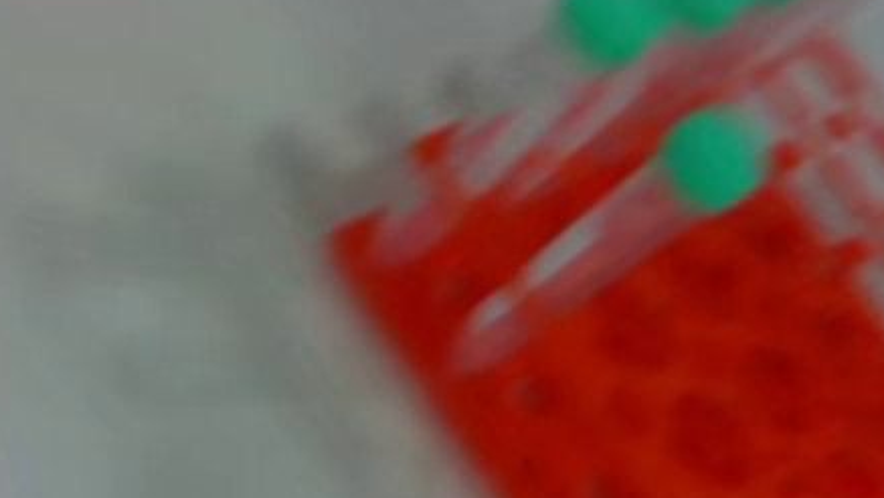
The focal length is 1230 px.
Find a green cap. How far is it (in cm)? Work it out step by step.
Location: (711, 154)
Opposite edges: (689, 118), (743, 199)
Size in pixels = √((743 - 689)² + (199 - 118)²) = 97 px
Actual size ≈ 2.0 cm
Distance = focal length · actual size / size in pixels = 1230 · 2.0 / 97 = 25.4 cm
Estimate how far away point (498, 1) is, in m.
0.42
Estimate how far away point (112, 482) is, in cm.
28.6
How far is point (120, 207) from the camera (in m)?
0.31
